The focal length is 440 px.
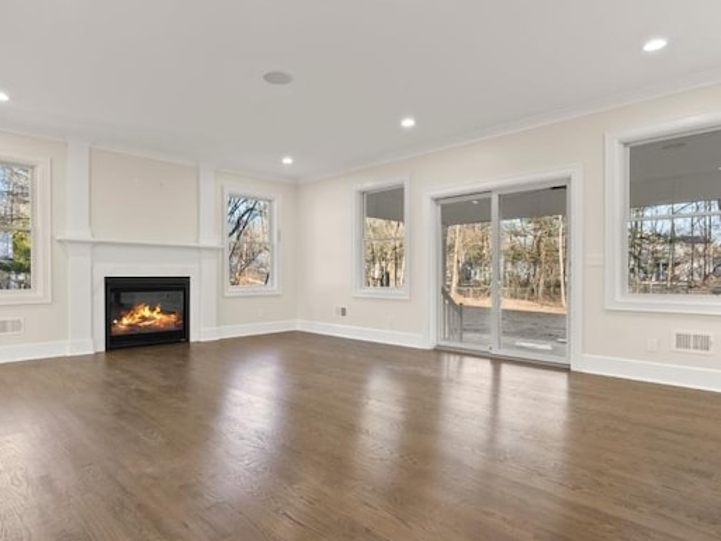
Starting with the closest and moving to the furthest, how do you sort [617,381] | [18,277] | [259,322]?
[617,381]
[18,277]
[259,322]

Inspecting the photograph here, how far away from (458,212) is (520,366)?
2257mm

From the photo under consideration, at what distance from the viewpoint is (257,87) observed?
4.22 m

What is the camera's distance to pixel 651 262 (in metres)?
4.64

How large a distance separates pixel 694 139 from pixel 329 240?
201 inches

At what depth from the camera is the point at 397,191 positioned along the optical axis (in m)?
6.93

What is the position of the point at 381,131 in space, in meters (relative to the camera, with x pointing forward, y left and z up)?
(5.66, -0.26, 1.79)

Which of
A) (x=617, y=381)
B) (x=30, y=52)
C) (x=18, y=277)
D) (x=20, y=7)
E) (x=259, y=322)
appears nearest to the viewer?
(x=20, y=7)

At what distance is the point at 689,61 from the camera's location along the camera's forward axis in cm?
392

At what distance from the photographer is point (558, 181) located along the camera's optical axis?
5.21 metres

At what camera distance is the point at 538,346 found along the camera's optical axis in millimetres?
5606

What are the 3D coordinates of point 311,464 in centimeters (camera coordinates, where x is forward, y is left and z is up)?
(242, 28, -109)

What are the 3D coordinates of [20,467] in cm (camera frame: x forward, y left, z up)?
(229, 187, -108)

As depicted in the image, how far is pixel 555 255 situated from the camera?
17.5 feet

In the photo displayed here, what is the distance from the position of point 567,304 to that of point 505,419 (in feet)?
7.91

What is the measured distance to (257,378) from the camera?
4392 mm

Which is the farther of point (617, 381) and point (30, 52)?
point (617, 381)

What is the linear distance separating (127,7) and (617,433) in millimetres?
4392

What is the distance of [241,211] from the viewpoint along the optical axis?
760cm

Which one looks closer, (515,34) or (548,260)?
(515,34)

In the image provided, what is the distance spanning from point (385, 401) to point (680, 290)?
318 cm

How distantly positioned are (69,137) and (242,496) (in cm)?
547

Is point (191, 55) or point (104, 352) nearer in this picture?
point (191, 55)
